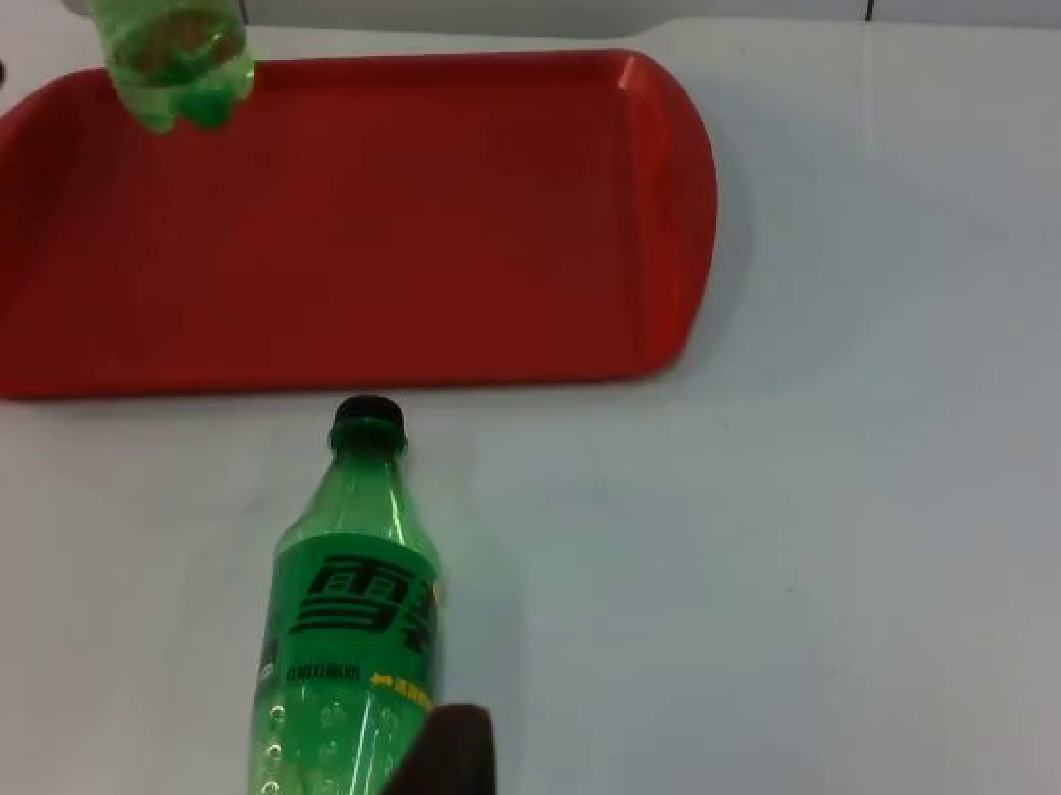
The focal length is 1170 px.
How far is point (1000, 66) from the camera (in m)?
0.686
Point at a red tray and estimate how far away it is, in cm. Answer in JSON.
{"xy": [480, 218], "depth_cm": 61.2}
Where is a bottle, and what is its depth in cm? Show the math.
Location: (347, 655)
Edges: (264, 639), (431, 654)
Size in pixels = √((431 − 264)² + (654 − 639)²) = 168 px
Real size ≈ 5.6 cm
Depth = focal length × real size / size in pixels = 1170 × 5.6 / 168 = 39.0 cm
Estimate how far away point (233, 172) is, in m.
0.646
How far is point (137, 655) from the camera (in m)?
0.451
